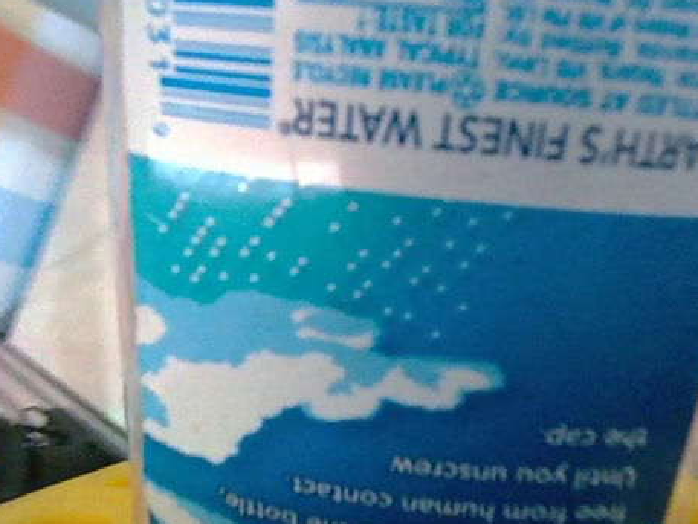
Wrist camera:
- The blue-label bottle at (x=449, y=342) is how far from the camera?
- 48 millimetres
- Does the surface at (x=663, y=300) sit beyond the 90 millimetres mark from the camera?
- nope
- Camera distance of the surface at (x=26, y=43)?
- 717 millimetres
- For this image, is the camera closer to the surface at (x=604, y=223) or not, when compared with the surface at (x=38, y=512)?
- yep
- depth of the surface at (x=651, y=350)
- 47 millimetres
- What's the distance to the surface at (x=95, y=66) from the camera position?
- 784 millimetres
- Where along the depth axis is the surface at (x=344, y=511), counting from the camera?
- 52 millimetres
